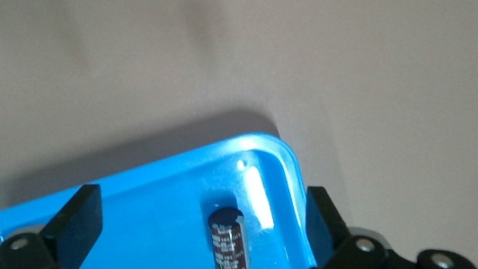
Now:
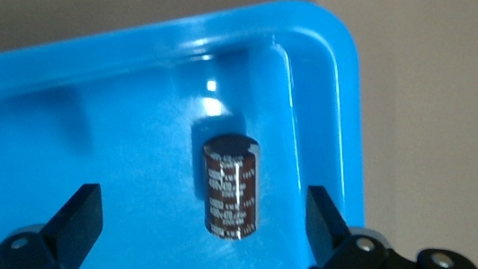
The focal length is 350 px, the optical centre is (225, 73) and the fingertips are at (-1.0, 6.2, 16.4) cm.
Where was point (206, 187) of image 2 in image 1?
[212, 245]
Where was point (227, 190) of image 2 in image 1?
[224, 247]
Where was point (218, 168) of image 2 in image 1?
[217, 234]
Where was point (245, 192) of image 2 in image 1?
[236, 248]
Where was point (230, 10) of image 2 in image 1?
[214, 143]
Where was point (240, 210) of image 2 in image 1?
[234, 259]
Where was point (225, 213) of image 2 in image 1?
[224, 262]
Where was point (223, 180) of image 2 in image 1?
[220, 241]
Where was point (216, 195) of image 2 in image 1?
[218, 251]
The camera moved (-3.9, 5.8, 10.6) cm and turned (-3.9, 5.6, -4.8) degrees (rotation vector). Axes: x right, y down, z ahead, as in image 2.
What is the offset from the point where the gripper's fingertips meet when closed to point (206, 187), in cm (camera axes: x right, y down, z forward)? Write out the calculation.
In image 1: (212, 245)
Lens distortion: small
With the camera's turn undone = (212, 245) rotated by (3.9, -5.6, 4.8) degrees = (165, 215)
Disparity in x = 165 - 206 = -41 px
Pixels from centre = 165 - 225 = -60 px
Depth = (focal length * move right - pixels from centre * move ahead) / disparity = (350 * (-3.9) - (-60) * 10.6) / (-41) = (-1365 - (-636)) / (-41) = -729 / (-41) = 17.8 cm
Right of the camera = (x - centre x) * depth / focal length = (206 - 225) * 17.8 / 350 = -1.0 cm
Down from the camera = (y - centre y) * depth / focal length = (187 - 73) * 17.8 / 350 = 5.8 cm
From the fingertips = (right, down, depth) - fingertips = (-1.0, 5.8, 17.8) - (-1.0, 6.2, 16.4) = (0.0, -0.4, 1.4) cm
Between the fingers? maybe
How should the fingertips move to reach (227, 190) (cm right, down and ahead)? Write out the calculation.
In image 1: (224, 247)
Lens distortion: small
With the camera's turn undone = (224, 247) rotated by (3.9, -5.6, 4.8) degrees = (177, 217)
Disparity in x = 177 - 227 = -50 px
Pixels from centre = 177 - 225 = -48 px
Depth = (focal length * move right - pixels from centre * move ahead) / disparity = (350 * (-3.9) - (-48) * 10.6) / (-50) = (-1365 - (-508.8)) / (-50) = -856.2 / (-50) = 17.1 cm
Right of the camera = (x - centre x) * depth / focal length = (227 - 225) * 17.1 / 350 = 0.1 cm
Down from the camera = (y - centre y) * depth / focal length = (190 - 73) * 17.1 / 350 = 5.7 cm
From the fingertips = (right, down, depth) - fingertips = (0.1, 5.7, 17.1) - (-1.0, 6.2, 16.4) = (1.1, -0.5, 0.7) cm
Between the fingers? maybe
